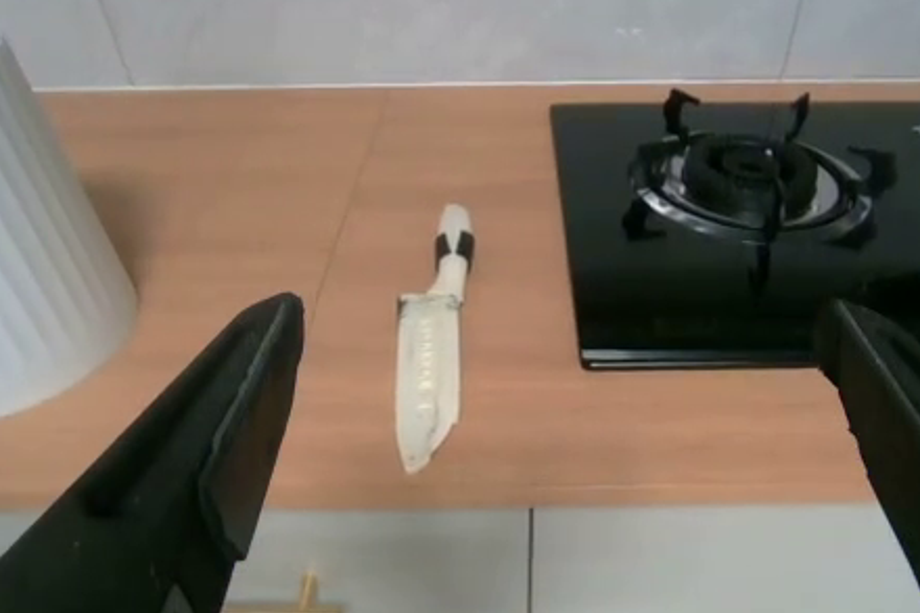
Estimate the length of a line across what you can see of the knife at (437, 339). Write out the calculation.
Actual size ≈ 4.4 cm
Edge pixels: (397, 336), (462, 341)
Apparent size = √((462 - 397)² + (341 - 336)²) = 65 px
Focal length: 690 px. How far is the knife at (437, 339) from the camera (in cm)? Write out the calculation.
Depth = focal length · actual size / apparent size = 690 · 4.4 / 65 = 46.7 cm
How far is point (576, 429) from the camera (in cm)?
41.8
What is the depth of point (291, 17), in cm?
77.0
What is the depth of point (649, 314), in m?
0.49
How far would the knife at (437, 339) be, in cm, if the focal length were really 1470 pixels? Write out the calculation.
Depth = focal length · actual size / apparent size = 1470 · 4.4 / 65 = 99.5 cm
